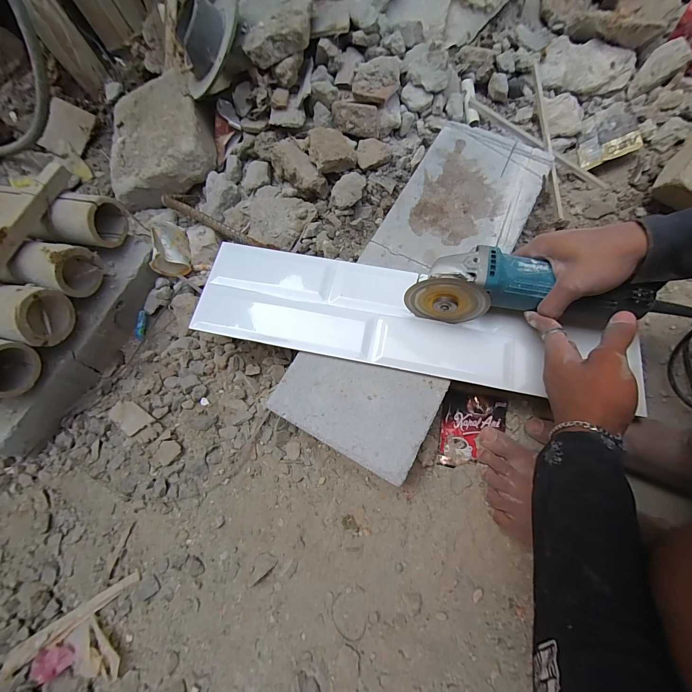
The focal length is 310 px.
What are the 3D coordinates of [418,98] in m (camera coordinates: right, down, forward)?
(0.134, -0.457, 0.575)

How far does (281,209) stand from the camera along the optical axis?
1.804 ft

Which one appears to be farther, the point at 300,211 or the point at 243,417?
the point at 300,211

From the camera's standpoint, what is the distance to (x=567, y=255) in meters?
0.34

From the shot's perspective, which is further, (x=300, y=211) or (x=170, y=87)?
(x=170, y=87)

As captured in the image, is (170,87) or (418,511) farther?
(170,87)

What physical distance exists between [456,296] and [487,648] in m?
0.40

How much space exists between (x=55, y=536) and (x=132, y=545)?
0.393ft

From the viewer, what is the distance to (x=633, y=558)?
202mm

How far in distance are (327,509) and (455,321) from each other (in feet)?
1.01

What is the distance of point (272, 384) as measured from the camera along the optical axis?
0.49m

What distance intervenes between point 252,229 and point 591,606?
606mm

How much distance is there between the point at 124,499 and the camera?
439 mm

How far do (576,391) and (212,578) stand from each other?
0.47 metres

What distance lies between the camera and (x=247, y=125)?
58.6 centimetres

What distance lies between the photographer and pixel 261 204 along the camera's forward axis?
0.55 m

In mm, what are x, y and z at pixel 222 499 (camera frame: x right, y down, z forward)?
(-173, 214, 435)

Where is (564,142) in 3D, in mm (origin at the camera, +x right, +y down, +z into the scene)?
(418, -389, 597)

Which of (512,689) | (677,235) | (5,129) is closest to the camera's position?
(677,235)

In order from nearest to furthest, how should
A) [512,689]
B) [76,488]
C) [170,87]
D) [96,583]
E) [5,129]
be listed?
[512,689]
[96,583]
[76,488]
[170,87]
[5,129]

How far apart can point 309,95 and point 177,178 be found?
0.28 meters

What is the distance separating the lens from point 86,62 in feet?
2.29

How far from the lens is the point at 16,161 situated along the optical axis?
0.67 meters
